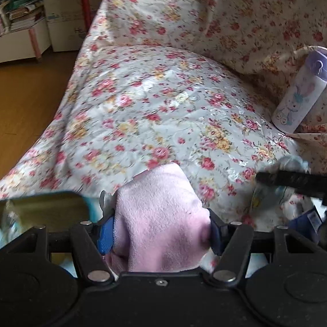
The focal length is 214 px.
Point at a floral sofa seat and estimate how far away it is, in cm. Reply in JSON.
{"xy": [160, 105], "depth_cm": 40.2}
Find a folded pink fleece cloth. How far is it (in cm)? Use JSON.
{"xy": [160, 214], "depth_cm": 12.7}
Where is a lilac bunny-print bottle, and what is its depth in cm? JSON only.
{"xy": [301, 94], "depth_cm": 32.7}
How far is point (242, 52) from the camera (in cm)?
50.6
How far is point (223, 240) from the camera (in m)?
0.104
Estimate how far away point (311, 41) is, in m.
0.320
